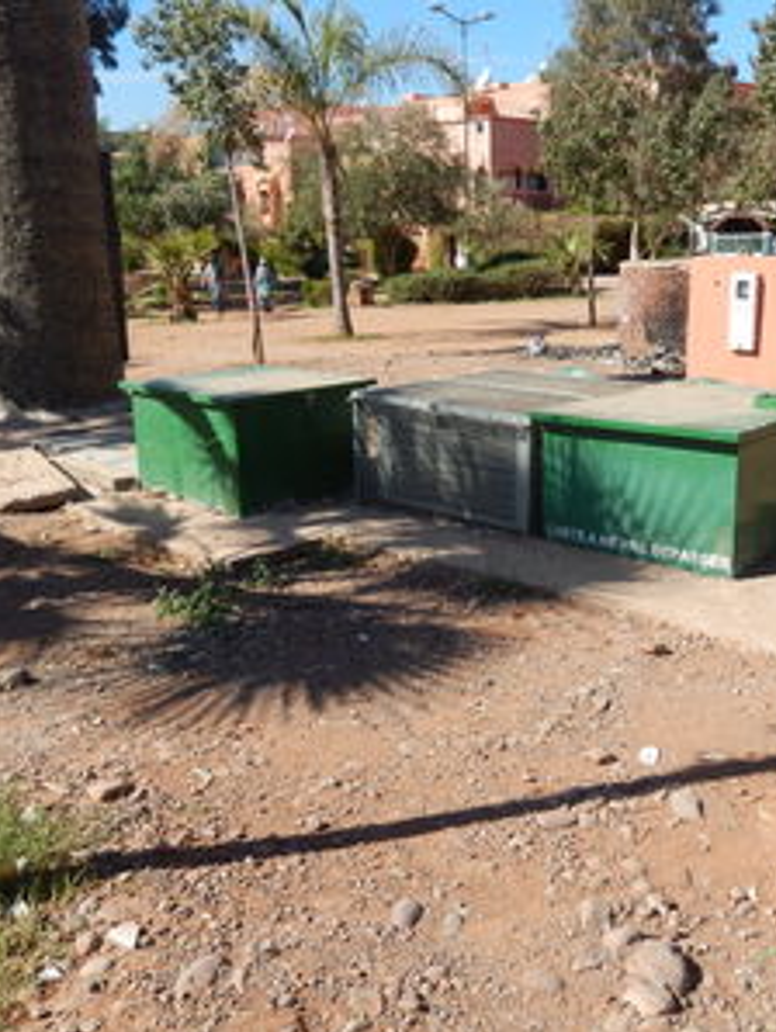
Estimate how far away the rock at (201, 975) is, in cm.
212.9
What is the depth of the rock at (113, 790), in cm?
295.3
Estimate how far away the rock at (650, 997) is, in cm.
208.0
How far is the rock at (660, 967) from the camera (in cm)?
204.6
